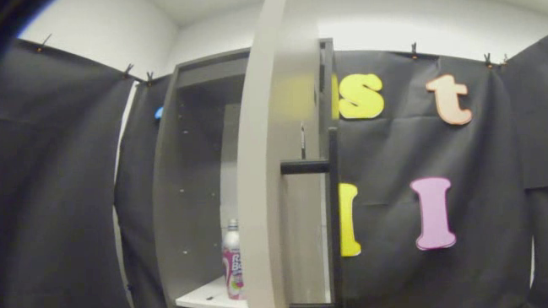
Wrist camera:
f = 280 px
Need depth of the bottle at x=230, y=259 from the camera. Somewhere near 48.7 centimetres.
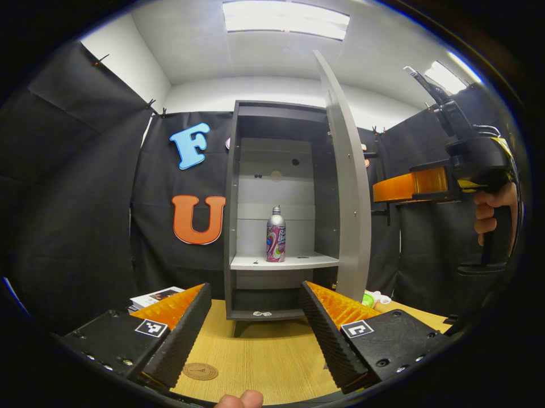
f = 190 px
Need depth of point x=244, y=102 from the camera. Somewhere near 55.4 centimetres.
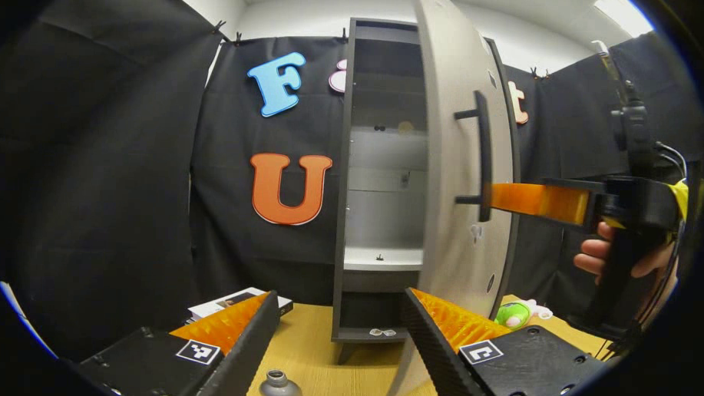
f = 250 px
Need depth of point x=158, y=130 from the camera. Somewhere near 63.0 centimetres.
